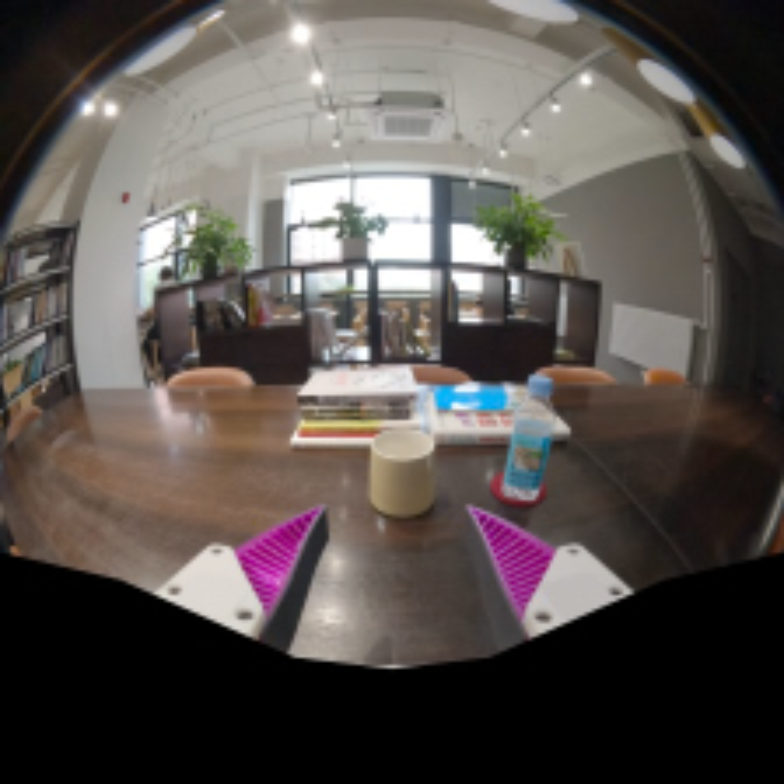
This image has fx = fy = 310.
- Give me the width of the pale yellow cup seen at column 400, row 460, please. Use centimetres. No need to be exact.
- I'd estimate 7 centimetres.
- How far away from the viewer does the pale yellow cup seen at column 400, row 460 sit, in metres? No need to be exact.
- It's about 0.35 metres away.
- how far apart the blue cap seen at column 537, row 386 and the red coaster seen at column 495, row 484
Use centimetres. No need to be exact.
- Straight line: 17 centimetres.
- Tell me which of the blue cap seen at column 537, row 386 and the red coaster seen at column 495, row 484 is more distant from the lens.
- The red coaster is deeper.
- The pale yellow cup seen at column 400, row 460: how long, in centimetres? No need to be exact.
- I'd say 11 centimetres.
